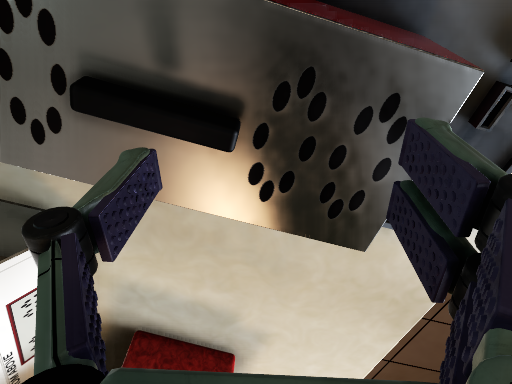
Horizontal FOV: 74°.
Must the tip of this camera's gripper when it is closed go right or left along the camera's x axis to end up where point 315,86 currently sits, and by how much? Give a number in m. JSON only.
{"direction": "right", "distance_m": 0.021}

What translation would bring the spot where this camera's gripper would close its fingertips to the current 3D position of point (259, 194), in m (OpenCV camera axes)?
(-0.005, 0.006, 0.069)

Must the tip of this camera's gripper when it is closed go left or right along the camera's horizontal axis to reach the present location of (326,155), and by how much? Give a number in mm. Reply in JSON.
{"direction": "right", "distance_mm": 31}

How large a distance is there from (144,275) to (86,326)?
0.340 meters

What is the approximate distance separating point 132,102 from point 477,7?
21.4 cm

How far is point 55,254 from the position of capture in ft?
0.268

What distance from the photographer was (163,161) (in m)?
0.191

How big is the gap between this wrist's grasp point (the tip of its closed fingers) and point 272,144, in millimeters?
55

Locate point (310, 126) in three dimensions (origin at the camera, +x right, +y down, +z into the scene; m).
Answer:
(0.028, -0.034, 0.174)

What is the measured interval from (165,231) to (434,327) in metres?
1.795

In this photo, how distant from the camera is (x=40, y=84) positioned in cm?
16.8

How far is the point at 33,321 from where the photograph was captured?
34.6 centimetres

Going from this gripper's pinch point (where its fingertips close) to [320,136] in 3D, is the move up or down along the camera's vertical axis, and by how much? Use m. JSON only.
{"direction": "up", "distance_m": 0.025}

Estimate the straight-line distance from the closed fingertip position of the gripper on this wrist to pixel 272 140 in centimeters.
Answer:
5.4

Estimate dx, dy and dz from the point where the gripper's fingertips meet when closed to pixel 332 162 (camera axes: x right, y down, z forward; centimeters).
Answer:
(3.4, -1.2, 5.4)

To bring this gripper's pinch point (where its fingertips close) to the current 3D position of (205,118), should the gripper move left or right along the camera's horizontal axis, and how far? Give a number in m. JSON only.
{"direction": "left", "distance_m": 0.031}

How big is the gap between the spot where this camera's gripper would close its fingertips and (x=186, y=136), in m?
0.057

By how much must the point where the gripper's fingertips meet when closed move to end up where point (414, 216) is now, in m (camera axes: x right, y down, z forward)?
(0.048, 0.013, -0.012)

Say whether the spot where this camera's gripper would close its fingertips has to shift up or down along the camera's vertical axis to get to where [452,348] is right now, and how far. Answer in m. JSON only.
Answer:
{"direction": "down", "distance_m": 0.040}

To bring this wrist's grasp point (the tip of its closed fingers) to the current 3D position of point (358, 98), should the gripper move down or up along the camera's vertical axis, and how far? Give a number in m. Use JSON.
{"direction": "up", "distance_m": 0.041}
